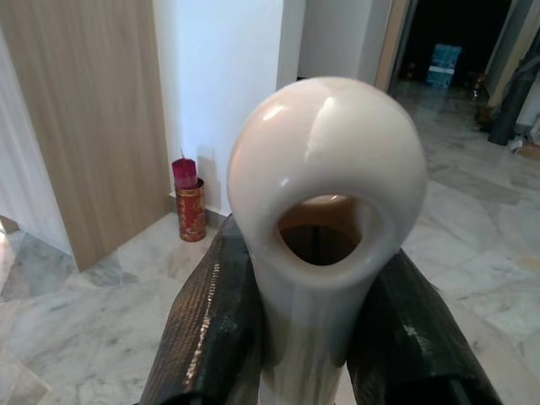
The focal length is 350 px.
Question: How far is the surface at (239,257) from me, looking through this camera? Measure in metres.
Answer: About 0.069m from the camera.

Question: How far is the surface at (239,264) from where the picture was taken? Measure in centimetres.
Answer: The depth is 6.8cm.

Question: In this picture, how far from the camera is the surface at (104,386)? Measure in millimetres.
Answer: It's roughly 820mm from the lens.

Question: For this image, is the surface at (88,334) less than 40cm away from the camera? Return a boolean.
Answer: False

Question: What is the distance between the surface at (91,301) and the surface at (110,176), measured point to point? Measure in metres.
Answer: The distance is about 0.387m.

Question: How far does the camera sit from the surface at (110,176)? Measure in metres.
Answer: Close to 1.100m.

